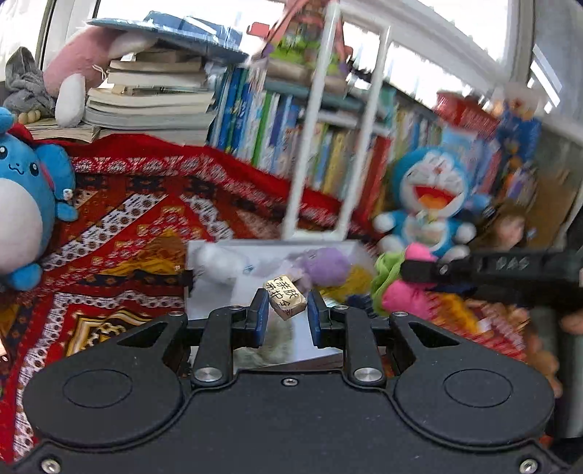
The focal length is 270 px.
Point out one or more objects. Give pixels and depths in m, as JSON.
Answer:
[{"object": "small gold packet", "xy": [285, 296], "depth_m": 0.144}, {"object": "white tray", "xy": [204, 292], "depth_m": 0.333}, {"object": "red patterned blanket", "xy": [120, 219], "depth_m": 0.360}, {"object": "purple plush", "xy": [326, 264], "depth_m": 0.361}, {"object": "white soft toy", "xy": [219, 263], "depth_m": 0.312}]

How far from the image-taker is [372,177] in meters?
0.55

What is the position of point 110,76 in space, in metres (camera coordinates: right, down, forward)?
(-0.272, -0.234, 0.297)

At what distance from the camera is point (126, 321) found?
254 millimetres

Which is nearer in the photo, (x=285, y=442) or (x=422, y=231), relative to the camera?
(x=285, y=442)

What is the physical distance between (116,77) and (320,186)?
0.43m

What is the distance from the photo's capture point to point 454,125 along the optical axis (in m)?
0.63

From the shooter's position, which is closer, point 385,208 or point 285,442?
point 285,442

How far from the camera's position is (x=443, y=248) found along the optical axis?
0.51 metres

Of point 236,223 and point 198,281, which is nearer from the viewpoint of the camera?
point 198,281

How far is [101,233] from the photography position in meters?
0.35

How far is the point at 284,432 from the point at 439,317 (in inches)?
17.39

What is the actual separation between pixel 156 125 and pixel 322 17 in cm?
39.2

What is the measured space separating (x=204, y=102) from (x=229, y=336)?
351 millimetres

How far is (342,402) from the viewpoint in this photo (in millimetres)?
50

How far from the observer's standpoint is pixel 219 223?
44.1cm

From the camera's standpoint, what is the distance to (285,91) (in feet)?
1.37

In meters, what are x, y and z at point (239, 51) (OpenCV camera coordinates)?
(-0.066, -0.233, 0.297)
